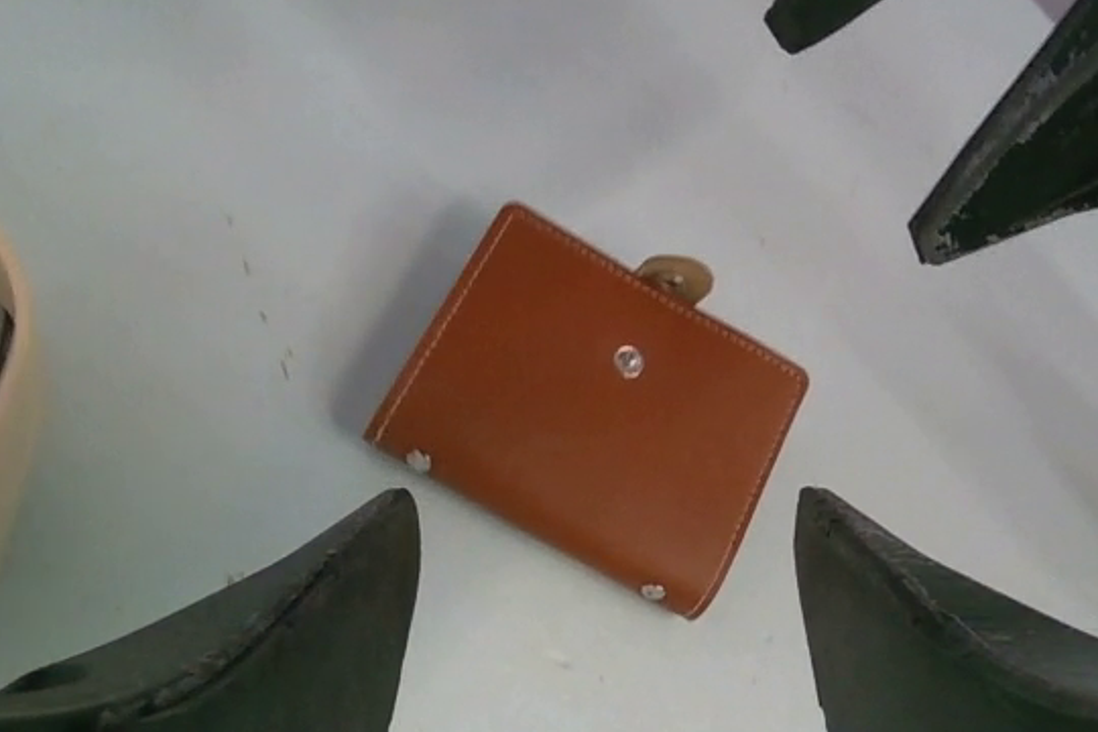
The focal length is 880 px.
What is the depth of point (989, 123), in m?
0.16
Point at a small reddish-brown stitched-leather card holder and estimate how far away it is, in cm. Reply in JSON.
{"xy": [582, 405], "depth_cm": 24.1}
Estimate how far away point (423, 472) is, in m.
0.24
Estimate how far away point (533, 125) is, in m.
0.30
